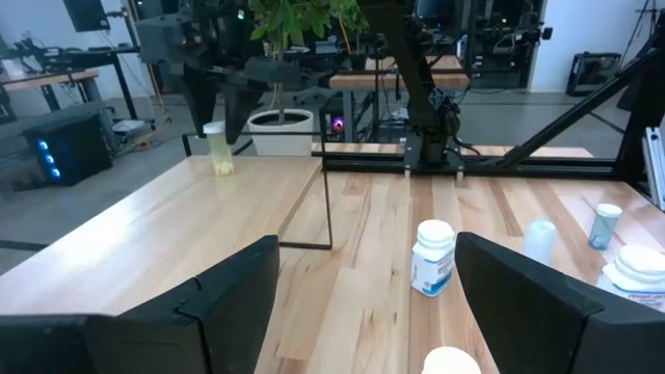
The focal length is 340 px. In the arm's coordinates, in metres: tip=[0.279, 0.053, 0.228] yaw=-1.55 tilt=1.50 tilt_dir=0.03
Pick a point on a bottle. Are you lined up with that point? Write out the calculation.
Bottle: pixel (432, 252)
Where the gripper would land, going straight down: below the picture
Error right in the picture ≈ 0.093 m
Error up in the picture ≈ 0.232 m
Picture right, in the arm's axes = (cos(yaw), sin(yaw)) = (cos(-1.55), sin(-1.55)) = (0.021, -1.000)
Picture up, in the arm's axes = (-sin(yaw), cos(yaw)) = (1.000, 0.021)
Move = error right × picture right + error up × picture up = 0.093 × (0.021, -1.000) + 0.232 × (1.000, 0.021) = (0.234, -0.088) m
Target = tip + move = (0.279, 0.053) + (0.234, -0.088) = (0.513, -0.035) m
Distance to move = √(0.234² + (-0.088)²) = 0.250 m
Lined up (within 0.02 m)? 0.250 ≥ 0.02, so no
